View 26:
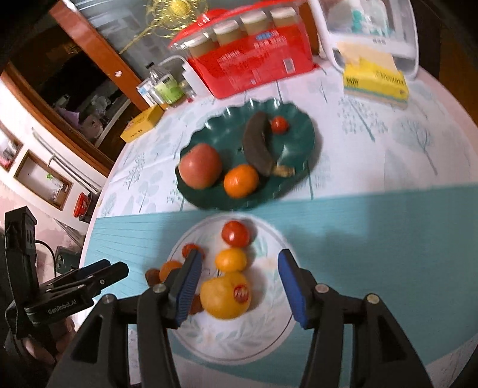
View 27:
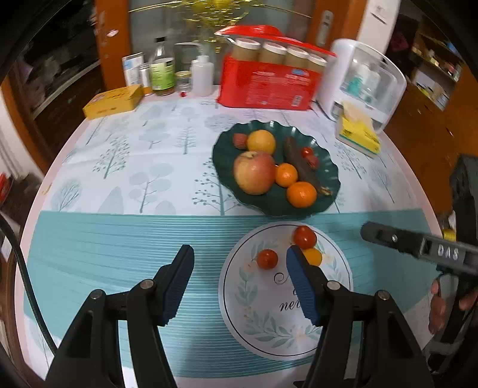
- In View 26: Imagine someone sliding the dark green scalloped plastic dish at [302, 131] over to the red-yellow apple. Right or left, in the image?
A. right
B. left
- B
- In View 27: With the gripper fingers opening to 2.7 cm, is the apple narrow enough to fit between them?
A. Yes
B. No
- B
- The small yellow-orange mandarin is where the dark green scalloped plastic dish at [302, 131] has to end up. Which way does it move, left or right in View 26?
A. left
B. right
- A
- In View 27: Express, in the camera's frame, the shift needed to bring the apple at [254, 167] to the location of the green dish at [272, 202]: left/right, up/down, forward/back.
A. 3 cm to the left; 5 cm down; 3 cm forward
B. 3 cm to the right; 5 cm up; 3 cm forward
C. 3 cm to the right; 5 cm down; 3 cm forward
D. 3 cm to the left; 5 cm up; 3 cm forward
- C
